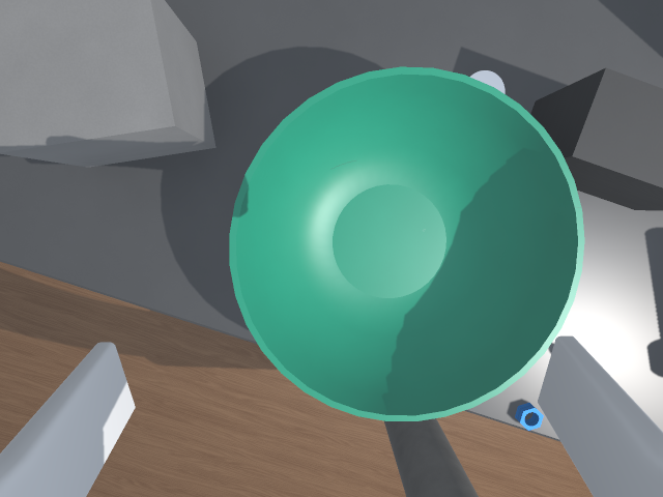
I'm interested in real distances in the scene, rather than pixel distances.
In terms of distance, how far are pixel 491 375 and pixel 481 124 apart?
12.0cm

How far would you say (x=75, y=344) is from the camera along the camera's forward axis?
39.97 inches

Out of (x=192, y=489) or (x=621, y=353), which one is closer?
(x=621, y=353)

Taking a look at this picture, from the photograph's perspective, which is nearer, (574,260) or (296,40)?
(574,260)

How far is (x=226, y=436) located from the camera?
1055mm

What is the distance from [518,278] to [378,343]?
0.266ft

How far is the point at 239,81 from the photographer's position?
0.723 feet

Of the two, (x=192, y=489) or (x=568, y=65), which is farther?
(x=192, y=489)

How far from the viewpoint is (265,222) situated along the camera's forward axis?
7.79 inches

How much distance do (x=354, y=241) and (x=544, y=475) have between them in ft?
3.957

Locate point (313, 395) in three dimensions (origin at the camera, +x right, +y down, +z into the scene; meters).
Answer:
(-0.008, 0.067, 0.186)

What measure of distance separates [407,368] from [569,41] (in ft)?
0.656

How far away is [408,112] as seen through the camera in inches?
7.71

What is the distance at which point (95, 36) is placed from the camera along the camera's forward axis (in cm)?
15.6

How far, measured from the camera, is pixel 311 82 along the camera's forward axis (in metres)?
0.222

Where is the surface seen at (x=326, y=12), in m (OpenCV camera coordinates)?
(-0.003, -0.127, 0.218)

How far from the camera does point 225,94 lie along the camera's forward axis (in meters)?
0.221
